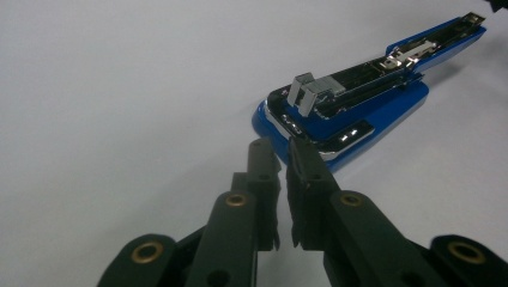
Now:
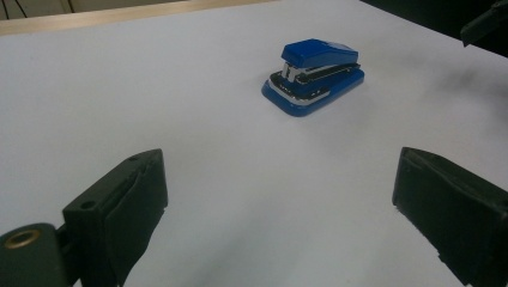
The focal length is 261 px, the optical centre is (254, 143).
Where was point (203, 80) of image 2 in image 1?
[154, 100]
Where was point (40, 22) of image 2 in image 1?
out of view
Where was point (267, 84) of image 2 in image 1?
[262, 113]
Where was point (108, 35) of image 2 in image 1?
[18, 14]
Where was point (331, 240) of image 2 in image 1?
out of view
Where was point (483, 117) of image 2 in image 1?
out of view
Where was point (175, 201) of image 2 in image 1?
out of view
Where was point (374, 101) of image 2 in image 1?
[445, 139]
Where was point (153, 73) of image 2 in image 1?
[71, 86]
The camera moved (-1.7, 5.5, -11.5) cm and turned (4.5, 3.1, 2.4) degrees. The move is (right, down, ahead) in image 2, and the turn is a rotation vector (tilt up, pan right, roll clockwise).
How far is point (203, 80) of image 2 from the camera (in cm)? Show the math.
In image 1: (154, 100)
Lens distortion: small
Without the rotation = (154, 100) rotated by (-4.5, -3.1, -2.4) degrees = (137, 125)
Parallax in x = 137 − 203 = -66 px
Pixels from centre = 137 − 254 = -117 px
Depth = (focal length × move right − pixels from centre × move ahead) ÷ parallax = (261 × (-1.7) − (-117) × (-11.5)) ÷ (-66) = (-443.7 − 1345.5) ÷ (-66) = -1789.2 ÷ (-66) = 27.1 cm
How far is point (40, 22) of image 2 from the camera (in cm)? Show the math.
In image 1: out of view, so can't triangulate
Estimated depth ≈ 32.4 cm
